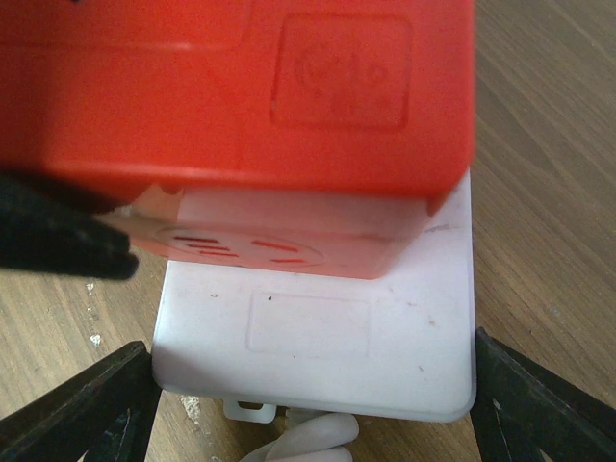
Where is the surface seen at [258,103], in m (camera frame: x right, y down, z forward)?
(-0.005, -0.013, 0.037)

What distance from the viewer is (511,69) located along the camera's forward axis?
146 mm

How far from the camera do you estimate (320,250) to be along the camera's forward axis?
0.063 meters

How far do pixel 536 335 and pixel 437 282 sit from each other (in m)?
0.052

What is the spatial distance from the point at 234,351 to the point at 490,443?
0.200ft

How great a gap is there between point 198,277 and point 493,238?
0.313ft

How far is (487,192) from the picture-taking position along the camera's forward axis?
0.131 metres

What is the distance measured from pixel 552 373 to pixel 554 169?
8.9 cm

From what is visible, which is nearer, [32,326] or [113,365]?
[113,365]

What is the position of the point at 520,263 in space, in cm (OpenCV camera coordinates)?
(6.9, 1.0, 12.3)

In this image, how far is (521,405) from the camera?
7.0 cm

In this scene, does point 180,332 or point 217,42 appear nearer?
point 217,42

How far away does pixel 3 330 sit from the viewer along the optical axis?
12.3cm

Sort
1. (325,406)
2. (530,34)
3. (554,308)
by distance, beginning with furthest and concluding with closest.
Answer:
(530,34) → (554,308) → (325,406)

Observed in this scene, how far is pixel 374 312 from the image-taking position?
8.8cm

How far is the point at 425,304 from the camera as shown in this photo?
0.088 m

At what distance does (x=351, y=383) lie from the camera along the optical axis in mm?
84

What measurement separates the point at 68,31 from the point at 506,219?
0.424ft

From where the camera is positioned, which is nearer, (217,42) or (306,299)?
(217,42)

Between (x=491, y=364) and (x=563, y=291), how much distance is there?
0.193 ft

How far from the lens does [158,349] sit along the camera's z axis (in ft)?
0.288

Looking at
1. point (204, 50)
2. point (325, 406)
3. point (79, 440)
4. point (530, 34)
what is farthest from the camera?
point (530, 34)

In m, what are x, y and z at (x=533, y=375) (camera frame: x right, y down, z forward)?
(0.042, 0.027, 0.070)
